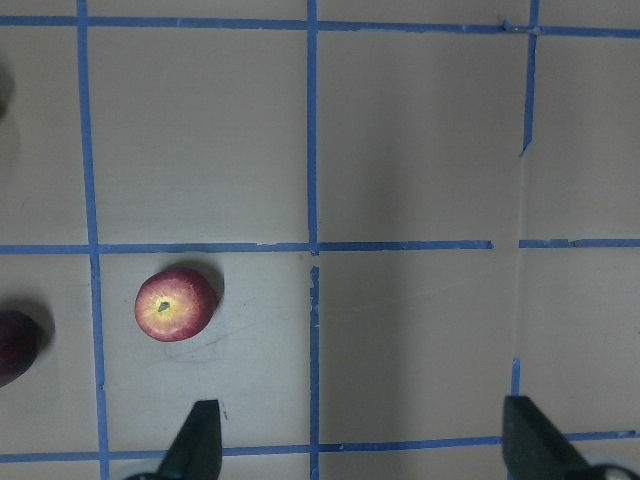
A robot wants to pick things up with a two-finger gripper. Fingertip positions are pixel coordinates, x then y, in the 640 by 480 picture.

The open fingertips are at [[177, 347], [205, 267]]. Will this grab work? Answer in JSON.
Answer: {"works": true}

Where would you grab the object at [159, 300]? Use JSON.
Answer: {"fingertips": [[146, 271], [209, 332]]}

